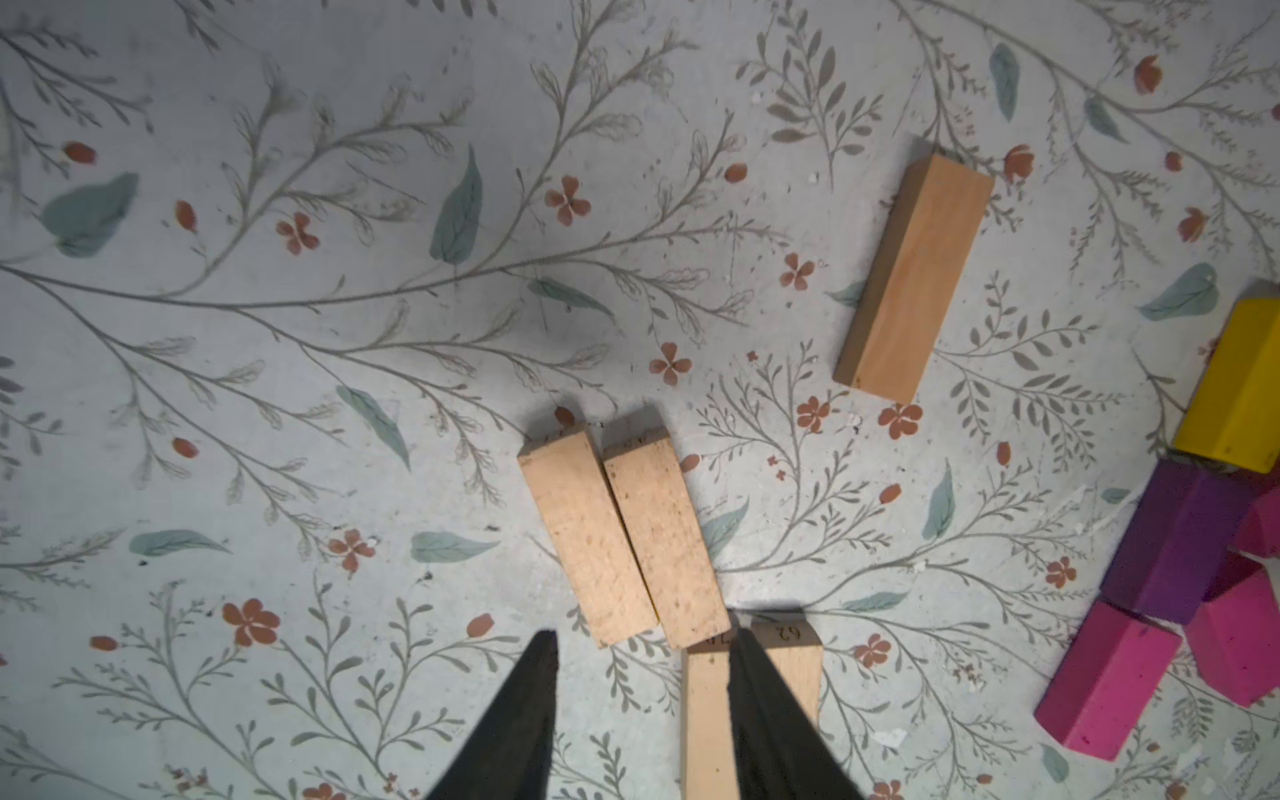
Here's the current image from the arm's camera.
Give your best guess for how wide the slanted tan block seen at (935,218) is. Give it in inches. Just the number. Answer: 1.1
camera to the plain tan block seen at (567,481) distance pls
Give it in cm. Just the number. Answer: 15.0
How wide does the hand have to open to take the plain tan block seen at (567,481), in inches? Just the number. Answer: 1.0
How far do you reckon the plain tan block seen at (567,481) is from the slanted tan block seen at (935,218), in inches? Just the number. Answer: 5.8
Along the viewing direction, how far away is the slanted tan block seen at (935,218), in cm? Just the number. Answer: 14.8
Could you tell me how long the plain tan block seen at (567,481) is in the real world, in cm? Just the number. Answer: 7.4
